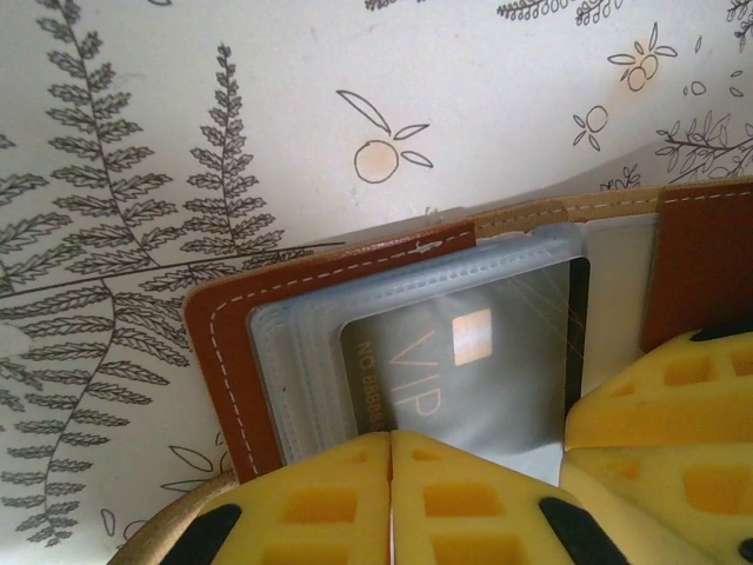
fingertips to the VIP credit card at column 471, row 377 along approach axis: 1 centimeter.
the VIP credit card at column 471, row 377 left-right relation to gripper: Right.
